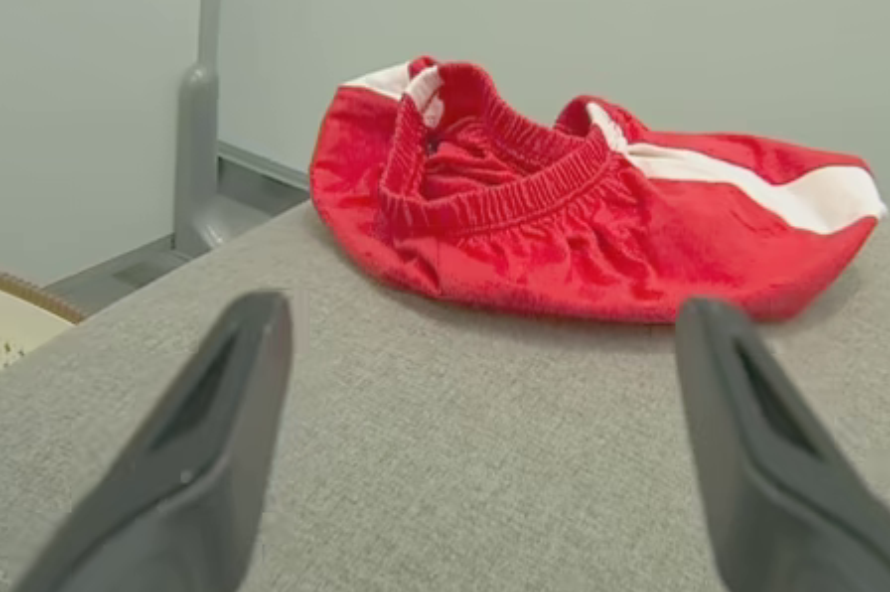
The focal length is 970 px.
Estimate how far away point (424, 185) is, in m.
0.42
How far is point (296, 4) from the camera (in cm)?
104.3
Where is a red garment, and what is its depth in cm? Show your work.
Pixel: (598, 219)
Edge pixels: (317, 148), (837, 274)
Size in pixels = √((837 - 317)² + (274 - 148)²) = 535 px
Real size ≈ 22.0 cm
Distance = focal length × real size / size in pixels = 970 × 22.0 / 535 = 39.9 cm
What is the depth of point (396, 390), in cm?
31.9
